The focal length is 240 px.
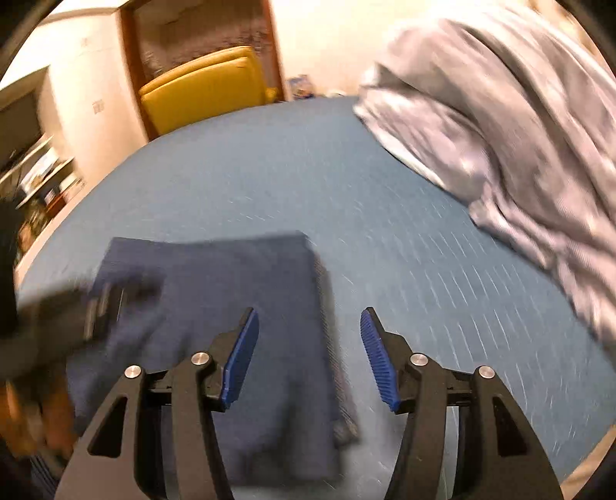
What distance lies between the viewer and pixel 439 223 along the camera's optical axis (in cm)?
31.1

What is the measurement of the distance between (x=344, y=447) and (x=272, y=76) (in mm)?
2288

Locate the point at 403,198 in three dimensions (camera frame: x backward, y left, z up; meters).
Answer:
(-0.361, -0.152, 0.094)

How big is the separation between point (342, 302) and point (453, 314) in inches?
4.71

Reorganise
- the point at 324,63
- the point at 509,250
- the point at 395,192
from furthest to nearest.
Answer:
the point at 324,63 > the point at 395,192 > the point at 509,250

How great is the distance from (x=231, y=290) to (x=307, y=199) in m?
0.224

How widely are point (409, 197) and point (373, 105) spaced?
39.3cm

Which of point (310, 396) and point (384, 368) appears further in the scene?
point (310, 396)

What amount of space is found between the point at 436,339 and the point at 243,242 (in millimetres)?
212

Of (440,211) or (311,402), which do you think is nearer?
(311,402)

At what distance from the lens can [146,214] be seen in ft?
1.409

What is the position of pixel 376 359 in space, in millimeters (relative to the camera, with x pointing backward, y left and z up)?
(-87, -27, -42)

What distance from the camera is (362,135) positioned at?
2.002 feet

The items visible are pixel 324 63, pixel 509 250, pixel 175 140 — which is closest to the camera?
pixel 509 250

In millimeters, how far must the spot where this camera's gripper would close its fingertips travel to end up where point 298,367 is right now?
51

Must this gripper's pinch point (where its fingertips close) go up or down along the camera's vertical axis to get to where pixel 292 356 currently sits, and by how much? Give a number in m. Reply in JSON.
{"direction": "down", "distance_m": 0.037}

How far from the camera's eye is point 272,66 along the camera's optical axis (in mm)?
1549

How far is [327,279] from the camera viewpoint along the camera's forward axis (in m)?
0.260

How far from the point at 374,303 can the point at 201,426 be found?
21.0 cm

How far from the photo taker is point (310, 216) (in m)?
0.346

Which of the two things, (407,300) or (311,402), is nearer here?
(311,402)

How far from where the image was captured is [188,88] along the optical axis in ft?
3.601

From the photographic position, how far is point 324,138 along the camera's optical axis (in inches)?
23.97

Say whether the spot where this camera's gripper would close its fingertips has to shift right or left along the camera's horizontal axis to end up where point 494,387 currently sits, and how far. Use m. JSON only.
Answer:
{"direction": "right", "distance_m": 0.060}

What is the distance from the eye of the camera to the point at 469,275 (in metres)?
0.240

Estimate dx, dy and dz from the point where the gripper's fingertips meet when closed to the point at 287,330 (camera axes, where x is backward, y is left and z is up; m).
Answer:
(-0.047, 0.019, -0.021)

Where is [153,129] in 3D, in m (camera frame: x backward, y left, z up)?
(-2.020, 1.822, 1.462)
